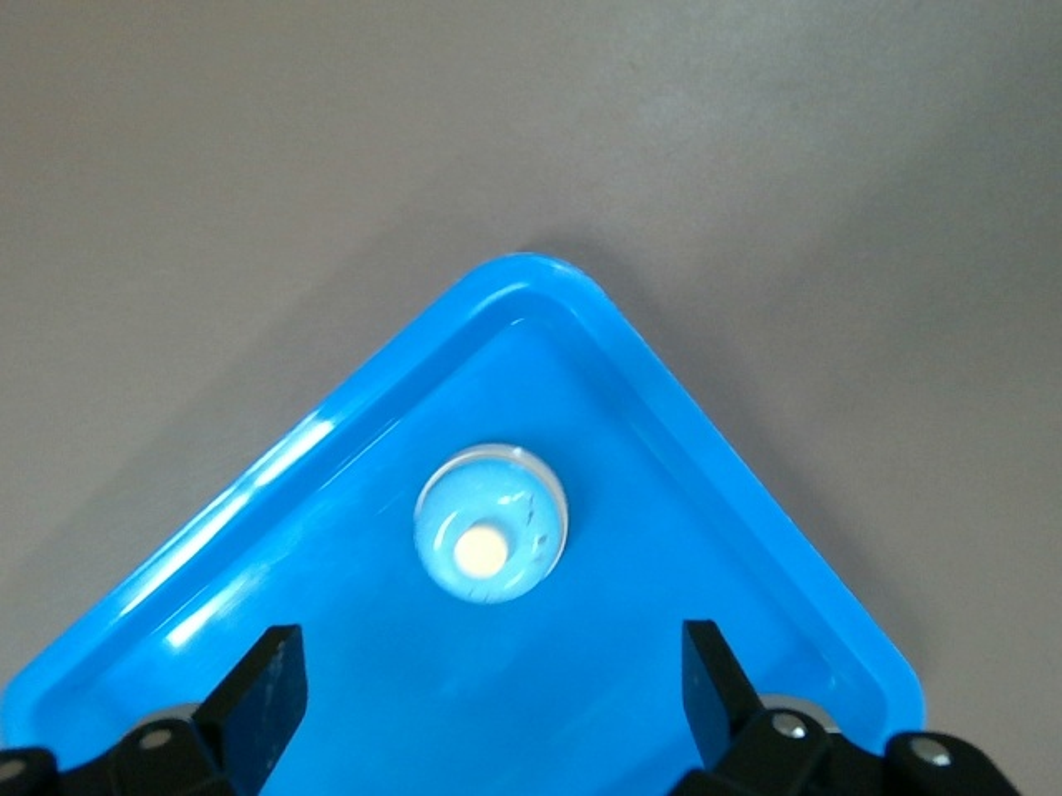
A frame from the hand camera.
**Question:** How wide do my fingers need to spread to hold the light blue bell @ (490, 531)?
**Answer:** approx. 6.0cm

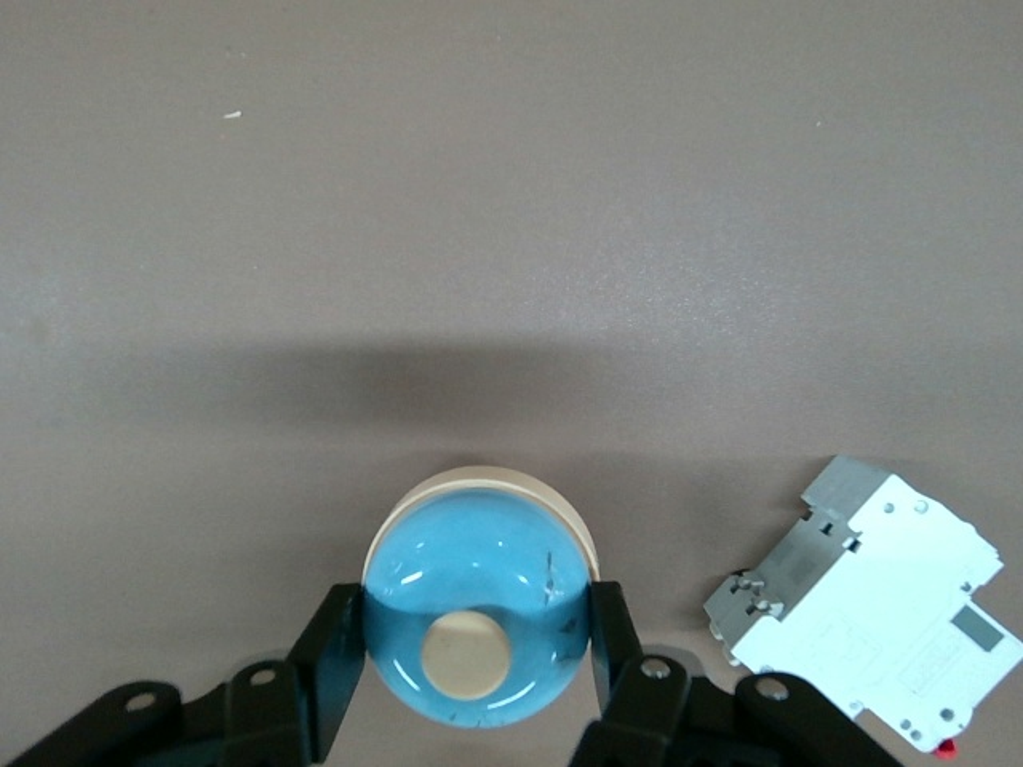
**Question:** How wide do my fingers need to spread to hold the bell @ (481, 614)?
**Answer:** approx. 5.3cm

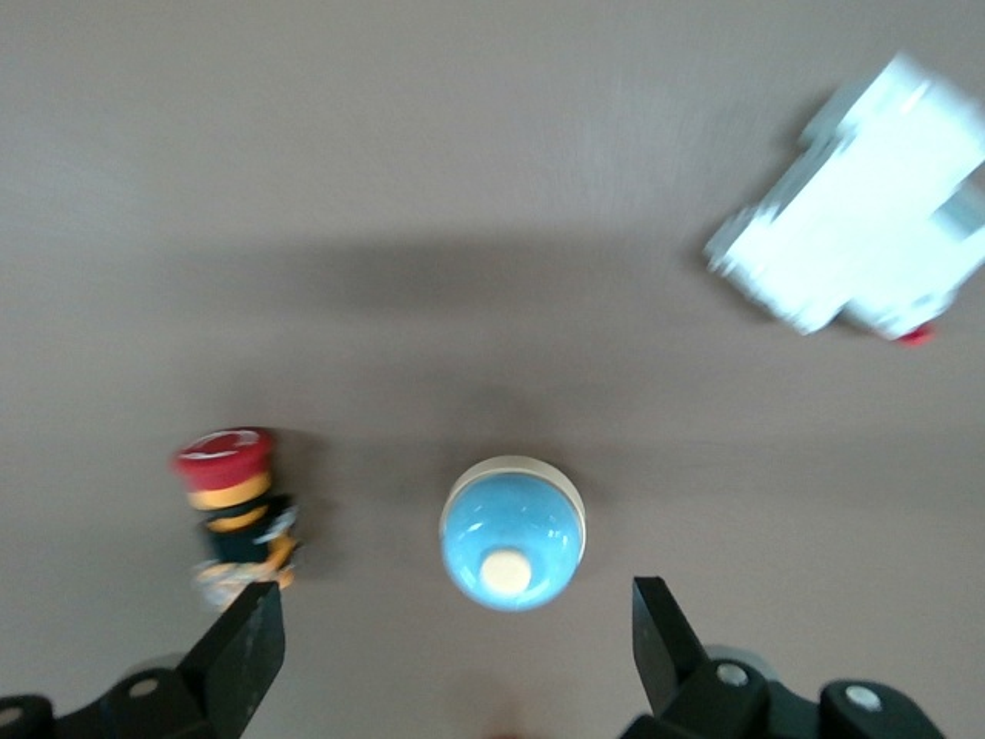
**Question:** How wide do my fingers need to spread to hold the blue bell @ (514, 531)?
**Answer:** approx. 6.2cm

